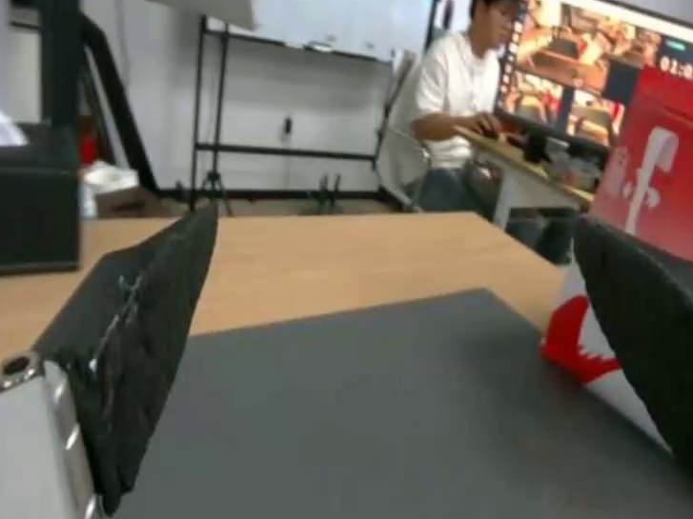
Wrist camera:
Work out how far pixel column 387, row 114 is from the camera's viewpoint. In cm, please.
about 242.1 centimetres
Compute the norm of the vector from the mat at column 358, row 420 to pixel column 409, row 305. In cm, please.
about 22.1 centimetres
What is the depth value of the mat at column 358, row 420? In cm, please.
about 44.4 centimetres
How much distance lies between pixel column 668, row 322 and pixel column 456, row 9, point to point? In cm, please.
about 387.4 centimetres
